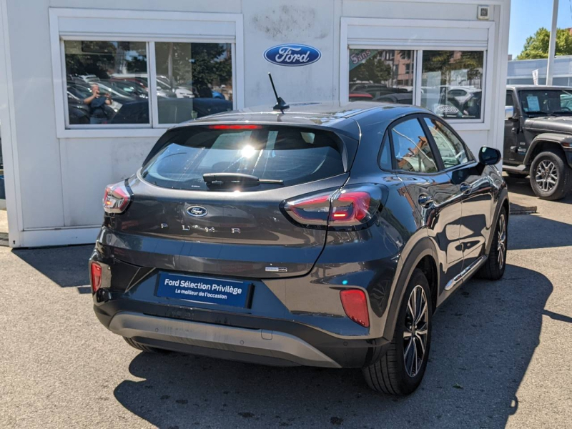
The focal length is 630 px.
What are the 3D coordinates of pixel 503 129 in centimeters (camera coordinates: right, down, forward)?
(325, -128, 943)

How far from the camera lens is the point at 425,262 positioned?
3939 millimetres

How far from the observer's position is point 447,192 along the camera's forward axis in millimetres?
4375

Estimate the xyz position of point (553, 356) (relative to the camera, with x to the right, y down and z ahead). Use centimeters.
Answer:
(181, 96, 426)

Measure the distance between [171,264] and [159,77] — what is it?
5094 mm

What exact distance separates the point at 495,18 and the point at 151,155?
22.9ft

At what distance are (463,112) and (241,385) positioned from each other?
22.5 ft

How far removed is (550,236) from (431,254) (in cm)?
489

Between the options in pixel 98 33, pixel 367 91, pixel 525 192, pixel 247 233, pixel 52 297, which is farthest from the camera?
pixel 525 192

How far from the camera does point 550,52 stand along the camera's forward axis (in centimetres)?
2192

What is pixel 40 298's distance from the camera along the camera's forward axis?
18.4 feet

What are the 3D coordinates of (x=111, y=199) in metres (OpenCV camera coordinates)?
(-1.02, -0.09, 3.66)

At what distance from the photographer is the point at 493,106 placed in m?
9.40

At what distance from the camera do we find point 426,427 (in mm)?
3346

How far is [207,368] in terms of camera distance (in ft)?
13.5

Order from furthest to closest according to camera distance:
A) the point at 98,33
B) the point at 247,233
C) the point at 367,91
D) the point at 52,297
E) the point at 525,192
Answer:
the point at 525,192 → the point at 367,91 → the point at 98,33 → the point at 52,297 → the point at 247,233

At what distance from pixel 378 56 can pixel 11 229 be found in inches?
210

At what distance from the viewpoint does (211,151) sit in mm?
3668

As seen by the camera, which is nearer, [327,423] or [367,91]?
[327,423]

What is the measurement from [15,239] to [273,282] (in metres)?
5.40

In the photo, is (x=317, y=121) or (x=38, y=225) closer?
(x=317, y=121)

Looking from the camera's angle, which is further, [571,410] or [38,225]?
[38,225]

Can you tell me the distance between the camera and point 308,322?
3137 millimetres
